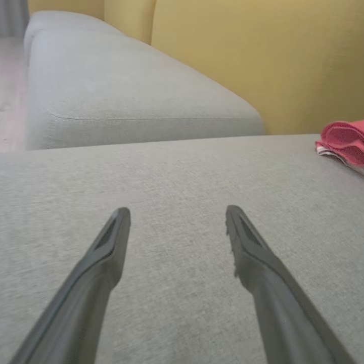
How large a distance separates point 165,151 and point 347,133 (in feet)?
0.816

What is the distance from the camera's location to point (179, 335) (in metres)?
0.123

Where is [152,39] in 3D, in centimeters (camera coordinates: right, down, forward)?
(-16.2, -79.3, 138.7)

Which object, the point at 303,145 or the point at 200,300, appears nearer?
the point at 200,300

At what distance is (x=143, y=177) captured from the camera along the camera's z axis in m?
0.240

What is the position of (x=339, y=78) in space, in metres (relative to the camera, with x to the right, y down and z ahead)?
(0.369, -0.242, 0.587)

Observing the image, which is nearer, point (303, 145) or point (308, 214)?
point (308, 214)

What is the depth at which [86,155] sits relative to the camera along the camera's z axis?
27.9 centimetres

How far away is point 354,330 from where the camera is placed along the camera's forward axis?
14.3 centimetres

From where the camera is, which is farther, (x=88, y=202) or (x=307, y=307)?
(x=88, y=202)

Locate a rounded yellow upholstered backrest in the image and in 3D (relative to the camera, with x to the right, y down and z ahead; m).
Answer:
[282,61], at (0.265, -0.318, 0.662)

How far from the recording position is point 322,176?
0.309 meters

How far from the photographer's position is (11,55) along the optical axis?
6.765 feet

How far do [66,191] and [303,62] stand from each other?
2.103 feet

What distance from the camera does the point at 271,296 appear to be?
6.5 centimetres

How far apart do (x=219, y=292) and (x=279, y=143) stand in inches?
12.74

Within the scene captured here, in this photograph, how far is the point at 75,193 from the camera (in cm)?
20.6

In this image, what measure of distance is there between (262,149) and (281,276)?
12.53 inches
